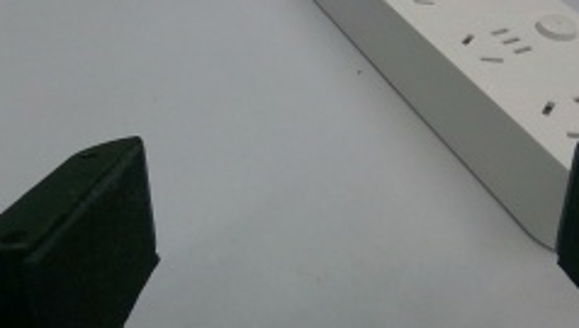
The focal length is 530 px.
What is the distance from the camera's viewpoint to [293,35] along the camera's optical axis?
25.0cm

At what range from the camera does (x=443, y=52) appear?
185 mm

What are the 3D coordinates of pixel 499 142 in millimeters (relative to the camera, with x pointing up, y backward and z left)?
(7, -168, -68)

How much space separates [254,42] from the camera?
246 mm

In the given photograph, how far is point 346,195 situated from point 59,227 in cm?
11.7

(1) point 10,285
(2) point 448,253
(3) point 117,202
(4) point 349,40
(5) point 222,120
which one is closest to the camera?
(1) point 10,285

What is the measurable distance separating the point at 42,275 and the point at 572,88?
167 mm

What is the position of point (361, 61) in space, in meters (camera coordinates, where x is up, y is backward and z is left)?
(0.045, -0.234, -0.032)

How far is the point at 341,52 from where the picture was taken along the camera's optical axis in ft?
0.786

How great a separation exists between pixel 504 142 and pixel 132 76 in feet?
0.495

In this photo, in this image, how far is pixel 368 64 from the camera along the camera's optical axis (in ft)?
0.766

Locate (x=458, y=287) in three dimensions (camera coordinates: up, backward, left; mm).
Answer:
(-37, -153, -51)

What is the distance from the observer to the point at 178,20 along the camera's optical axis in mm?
259

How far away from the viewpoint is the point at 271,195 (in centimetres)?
18.0

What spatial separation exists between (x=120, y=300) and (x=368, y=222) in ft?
0.322

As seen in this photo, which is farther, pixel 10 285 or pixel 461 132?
pixel 461 132

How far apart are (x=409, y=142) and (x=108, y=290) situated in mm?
138

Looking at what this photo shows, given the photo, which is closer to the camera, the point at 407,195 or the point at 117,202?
the point at 117,202

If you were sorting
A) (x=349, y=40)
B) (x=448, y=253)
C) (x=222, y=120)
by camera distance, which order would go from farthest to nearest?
(x=349, y=40)
(x=222, y=120)
(x=448, y=253)

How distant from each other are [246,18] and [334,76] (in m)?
0.062

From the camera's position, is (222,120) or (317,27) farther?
(317,27)

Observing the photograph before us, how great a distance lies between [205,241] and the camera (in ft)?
0.547

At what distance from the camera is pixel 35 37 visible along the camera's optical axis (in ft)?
0.819
